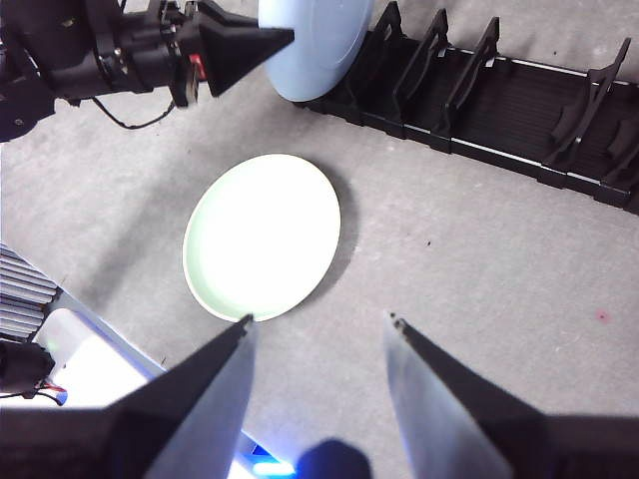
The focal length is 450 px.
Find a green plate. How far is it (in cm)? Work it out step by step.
Pixel: (264, 234)
Endpoints: (198, 301), (325, 175)
Apparent size = sqrt((325 - 198)^2 + (301 - 175)^2) = 179 px
True size: about 20.0 cm
Distance from the camera = focal length * true size / apparent size = 450 * 20.0 / 179 = 50.3 cm
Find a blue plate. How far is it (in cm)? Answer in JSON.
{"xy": [319, 41], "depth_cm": 40.7}
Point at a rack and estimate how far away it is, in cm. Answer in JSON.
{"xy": [518, 100], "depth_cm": 45.9}
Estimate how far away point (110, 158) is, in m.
0.68
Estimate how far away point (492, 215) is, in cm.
43.8
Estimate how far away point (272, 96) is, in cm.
60.4
